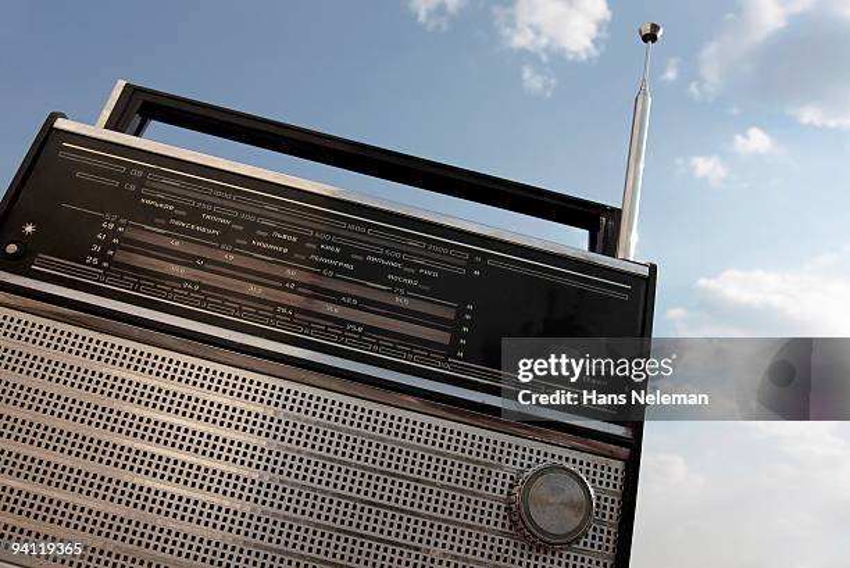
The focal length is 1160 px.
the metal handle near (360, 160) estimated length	26 centimetres
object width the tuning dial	4 centimetres
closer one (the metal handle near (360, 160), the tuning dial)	the tuning dial
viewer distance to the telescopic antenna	60 centimetres
